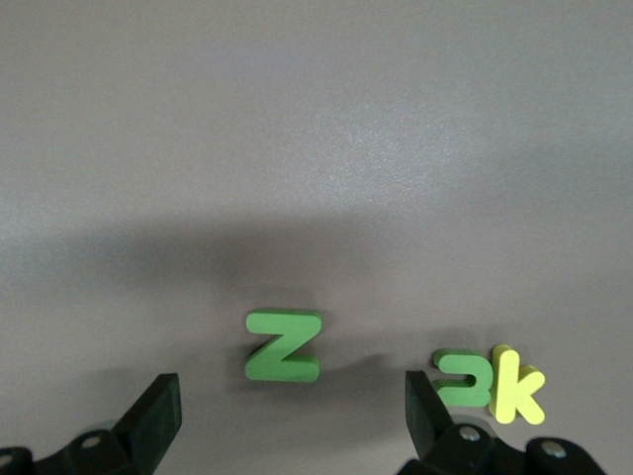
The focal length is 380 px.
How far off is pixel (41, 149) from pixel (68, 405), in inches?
4
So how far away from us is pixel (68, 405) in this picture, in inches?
7
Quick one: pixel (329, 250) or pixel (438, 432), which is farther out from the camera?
pixel (329, 250)
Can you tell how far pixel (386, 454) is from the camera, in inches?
7
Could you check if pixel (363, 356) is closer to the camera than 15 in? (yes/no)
Yes.
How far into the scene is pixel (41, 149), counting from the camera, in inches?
6
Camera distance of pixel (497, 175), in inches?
6
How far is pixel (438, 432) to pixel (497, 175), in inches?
4
